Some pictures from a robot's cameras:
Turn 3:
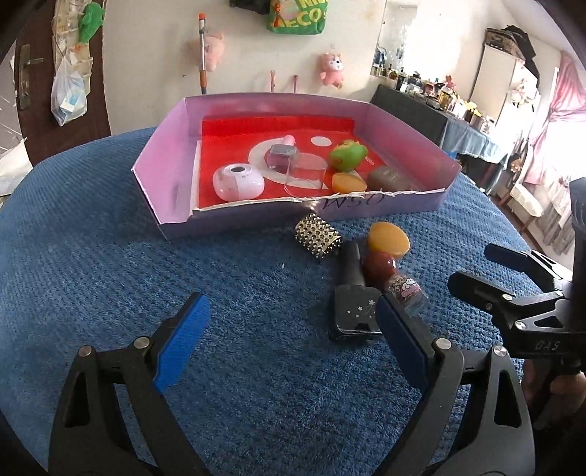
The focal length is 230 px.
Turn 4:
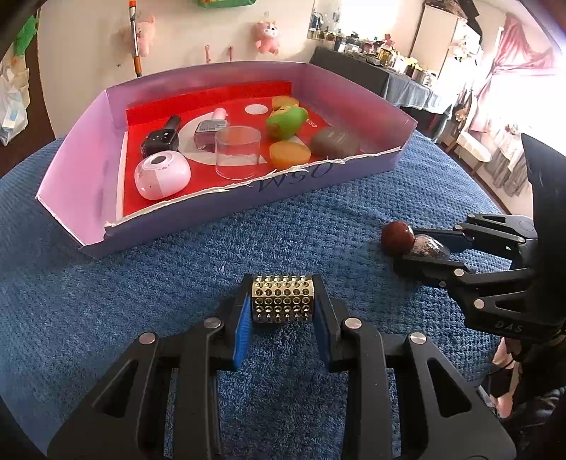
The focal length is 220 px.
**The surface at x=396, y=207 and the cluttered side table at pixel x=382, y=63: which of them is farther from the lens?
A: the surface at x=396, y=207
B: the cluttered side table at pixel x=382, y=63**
B

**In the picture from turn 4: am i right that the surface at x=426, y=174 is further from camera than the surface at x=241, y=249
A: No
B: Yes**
B

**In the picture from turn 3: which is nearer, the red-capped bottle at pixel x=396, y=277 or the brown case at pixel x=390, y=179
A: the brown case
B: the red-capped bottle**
B

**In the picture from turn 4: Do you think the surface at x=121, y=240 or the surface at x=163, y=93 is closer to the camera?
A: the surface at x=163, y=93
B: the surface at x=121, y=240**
B

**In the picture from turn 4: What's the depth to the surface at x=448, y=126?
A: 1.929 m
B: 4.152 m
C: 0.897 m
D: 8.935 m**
A

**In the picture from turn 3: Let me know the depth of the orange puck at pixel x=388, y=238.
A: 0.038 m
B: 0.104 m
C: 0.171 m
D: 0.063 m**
C

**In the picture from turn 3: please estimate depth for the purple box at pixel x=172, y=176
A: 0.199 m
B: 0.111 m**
A

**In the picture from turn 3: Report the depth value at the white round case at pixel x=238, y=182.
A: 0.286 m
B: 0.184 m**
B

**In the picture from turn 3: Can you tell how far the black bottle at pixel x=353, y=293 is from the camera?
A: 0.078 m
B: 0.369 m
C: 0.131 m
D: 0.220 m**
C

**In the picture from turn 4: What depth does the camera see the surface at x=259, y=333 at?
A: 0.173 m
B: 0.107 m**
B

